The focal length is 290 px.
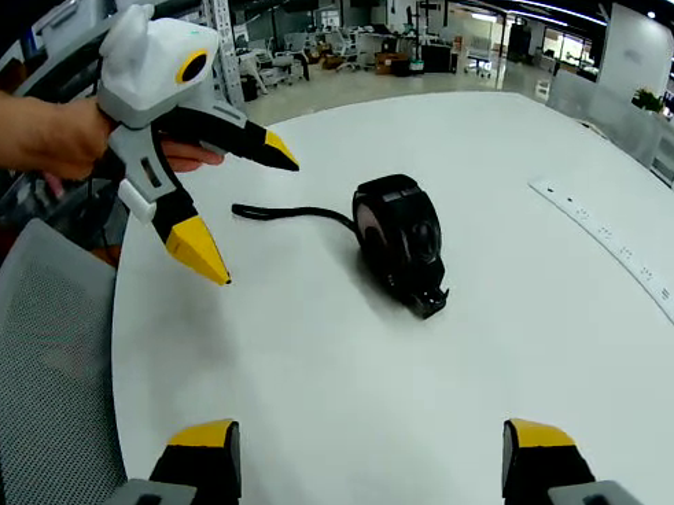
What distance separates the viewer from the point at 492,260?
0.259m

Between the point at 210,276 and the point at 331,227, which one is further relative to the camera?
the point at 331,227

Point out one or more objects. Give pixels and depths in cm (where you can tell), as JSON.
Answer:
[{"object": "tape measure", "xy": [400, 240], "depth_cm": 20.8}, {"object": "black strap", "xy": [288, 214], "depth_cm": 34.7}, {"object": "grey mesh chair", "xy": [41, 362]}]

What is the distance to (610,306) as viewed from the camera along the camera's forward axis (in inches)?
7.65

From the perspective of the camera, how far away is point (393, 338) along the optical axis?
217 millimetres

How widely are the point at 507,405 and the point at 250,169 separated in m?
0.475

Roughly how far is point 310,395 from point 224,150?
201 mm

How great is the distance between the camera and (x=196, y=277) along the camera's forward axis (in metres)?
0.300

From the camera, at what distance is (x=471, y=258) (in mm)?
263

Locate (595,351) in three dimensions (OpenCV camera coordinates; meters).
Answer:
(0.225, 0.081, 0.169)

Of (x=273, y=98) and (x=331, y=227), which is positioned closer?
(x=331, y=227)

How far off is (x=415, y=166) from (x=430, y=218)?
22.1 cm

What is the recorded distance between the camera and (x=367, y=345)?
0.216 m

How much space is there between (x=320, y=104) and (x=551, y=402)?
3.562 metres

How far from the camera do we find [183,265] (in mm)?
319

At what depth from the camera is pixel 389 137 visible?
18.99 inches

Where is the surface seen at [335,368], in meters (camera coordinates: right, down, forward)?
(-0.002, 0.087, 0.206)

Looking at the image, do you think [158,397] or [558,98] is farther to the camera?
[558,98]
